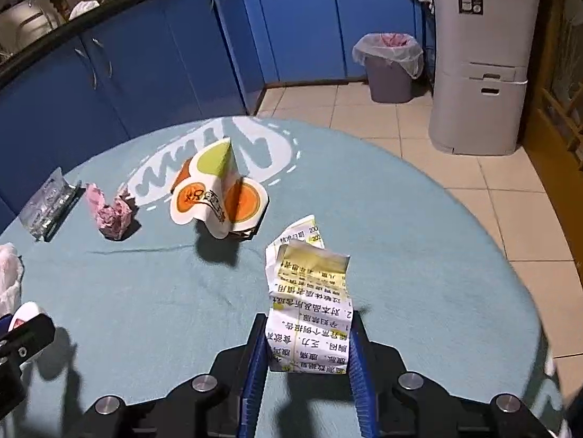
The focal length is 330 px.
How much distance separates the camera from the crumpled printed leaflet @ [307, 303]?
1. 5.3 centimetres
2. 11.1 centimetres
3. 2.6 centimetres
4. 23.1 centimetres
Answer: 2. 11.1 centimetres
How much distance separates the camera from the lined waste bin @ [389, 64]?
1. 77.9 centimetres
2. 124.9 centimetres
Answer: 2. 124.9 centimetres
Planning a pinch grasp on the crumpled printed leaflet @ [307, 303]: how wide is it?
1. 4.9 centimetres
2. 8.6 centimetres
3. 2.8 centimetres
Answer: 3. 2.8 centimetres
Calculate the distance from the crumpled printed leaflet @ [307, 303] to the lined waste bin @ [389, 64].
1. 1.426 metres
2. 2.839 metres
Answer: 1. 1.426 metres
